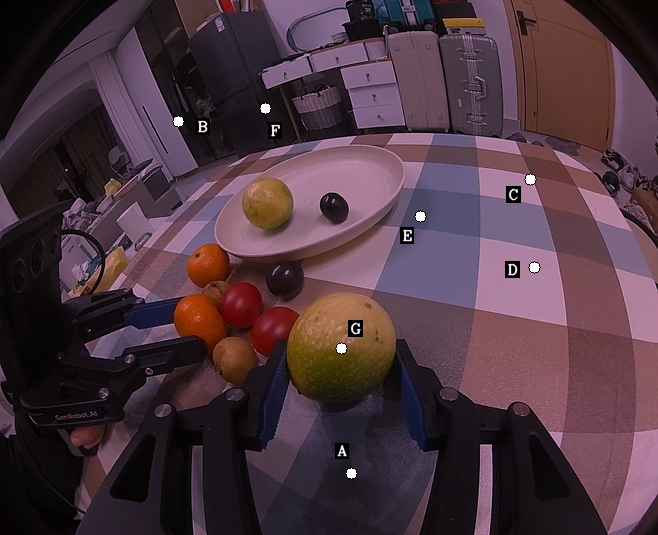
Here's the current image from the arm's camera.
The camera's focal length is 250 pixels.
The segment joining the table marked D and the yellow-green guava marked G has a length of 147 millimetres.
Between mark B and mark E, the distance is 3099 millimetres.
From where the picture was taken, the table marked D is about 138 millimetres away.
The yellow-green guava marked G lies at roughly 92 millimetres from the camera.
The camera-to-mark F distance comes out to 1589 millimetres.
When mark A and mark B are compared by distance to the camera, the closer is mark A.
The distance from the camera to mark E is 200 millimetres.
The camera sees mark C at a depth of 200 millimetres.
